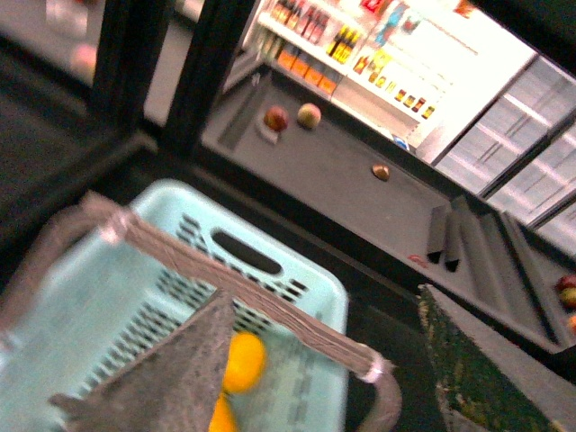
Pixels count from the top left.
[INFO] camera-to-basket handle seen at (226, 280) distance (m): 0.243
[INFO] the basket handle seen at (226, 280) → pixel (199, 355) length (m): 0.174
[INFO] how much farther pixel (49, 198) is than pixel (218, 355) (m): 0.401
